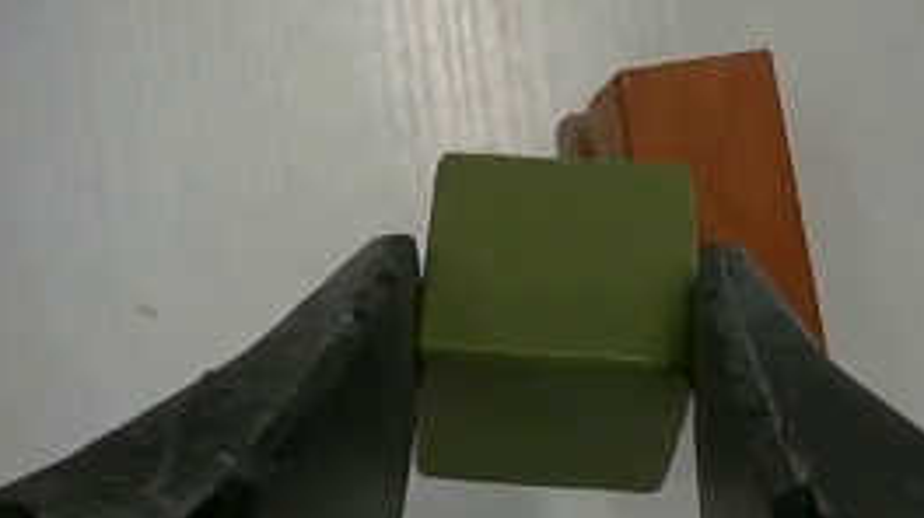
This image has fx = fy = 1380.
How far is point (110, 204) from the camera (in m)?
0.30
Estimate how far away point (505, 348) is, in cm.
14.3
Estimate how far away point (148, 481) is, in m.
0.08
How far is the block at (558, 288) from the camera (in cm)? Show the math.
Real size ≈ 3.8 cm
Edges: (547, 483), (566, 161)
Apparent size = √((566 − 547)² + (483 − 161)²) = 323 px
Distance from the camera = focal length × real size ÷ apparent size = 1380 × 3.8 ÷ 323 = 16.2 cm
